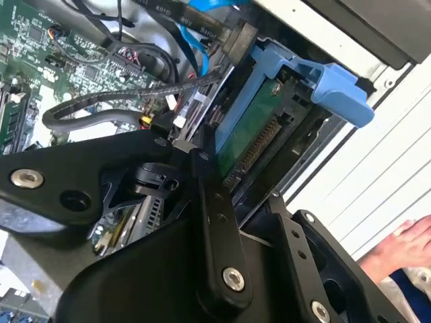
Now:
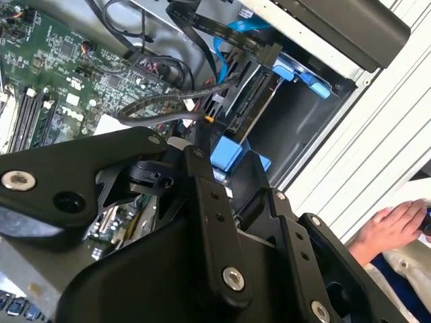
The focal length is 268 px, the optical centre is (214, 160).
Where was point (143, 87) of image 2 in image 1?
[122, 80]
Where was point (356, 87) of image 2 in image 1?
[374, 89]
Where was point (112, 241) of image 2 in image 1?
[96, 247]
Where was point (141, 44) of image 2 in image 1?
[118, 29]
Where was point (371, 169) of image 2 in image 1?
[392, 180]
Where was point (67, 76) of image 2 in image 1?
[38, 65]
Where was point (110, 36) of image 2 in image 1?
[85, 20]
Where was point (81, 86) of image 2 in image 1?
[55, 77]
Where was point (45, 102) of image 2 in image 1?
[13, 95]
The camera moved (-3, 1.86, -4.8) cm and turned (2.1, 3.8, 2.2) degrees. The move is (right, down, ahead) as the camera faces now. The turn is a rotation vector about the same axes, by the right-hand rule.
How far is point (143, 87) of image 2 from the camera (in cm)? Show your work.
Same point in image 1: (122, 80)
Lens distortion: small
Without the rotation = (122, 80) rotated by (-2.1, -3.8, -2.2) degrees = (100, 93)
Parallax in x = 100 - 143 = -43 px
Pixels from centre = 100 - 214 = -114 px
Depth = (focal length * move right - pixels from centre * move ahead) / parallax = (268 * (-3) - (-114) * (-4.8)) / (-43) = (-804 - 547.2) / (-43) = -1351.2 / (-43) = 31.4 cm
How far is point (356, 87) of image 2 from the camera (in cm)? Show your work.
Same point in image 1: (374, 89)
Lens distortion: small
Without the rotation = (374, 89) rotated by (-2.1, -3.8, -2.2) degrees = (347, 96)
Parallax in x = 347 - 356 = -9 px, too small to triangulate
Depth: about 19.0 cm
